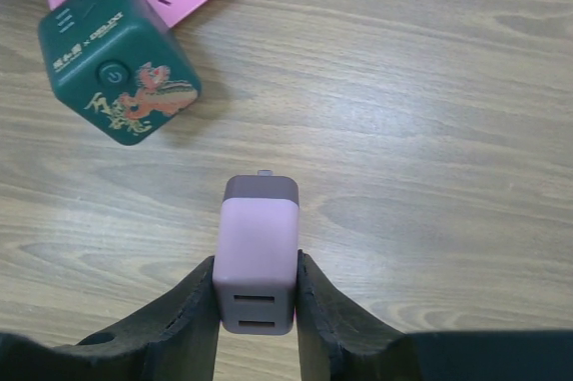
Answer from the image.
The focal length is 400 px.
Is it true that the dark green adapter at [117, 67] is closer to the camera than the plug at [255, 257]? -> No
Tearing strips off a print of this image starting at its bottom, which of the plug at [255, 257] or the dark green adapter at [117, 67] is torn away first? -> The plug
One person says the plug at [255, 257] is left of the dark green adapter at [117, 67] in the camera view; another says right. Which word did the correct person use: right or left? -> Right
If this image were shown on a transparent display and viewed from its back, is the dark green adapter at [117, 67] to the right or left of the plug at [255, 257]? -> Right
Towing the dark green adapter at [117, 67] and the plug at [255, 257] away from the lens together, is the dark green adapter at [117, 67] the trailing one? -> No
